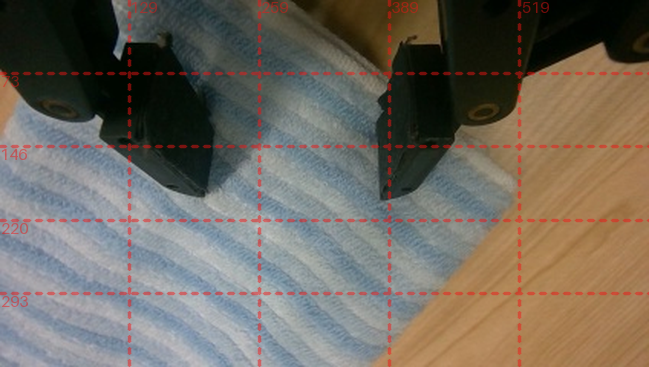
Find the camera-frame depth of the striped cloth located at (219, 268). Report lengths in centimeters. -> 11.2
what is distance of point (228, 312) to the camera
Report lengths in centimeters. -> 11.7
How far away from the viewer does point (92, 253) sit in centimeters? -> 11.0
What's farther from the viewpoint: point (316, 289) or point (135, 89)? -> point (316, 289)
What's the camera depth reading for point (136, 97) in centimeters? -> 7.0
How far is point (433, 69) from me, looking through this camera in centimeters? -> 7.1
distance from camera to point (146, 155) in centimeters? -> 7.5
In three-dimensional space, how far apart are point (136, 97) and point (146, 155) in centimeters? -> 1.3
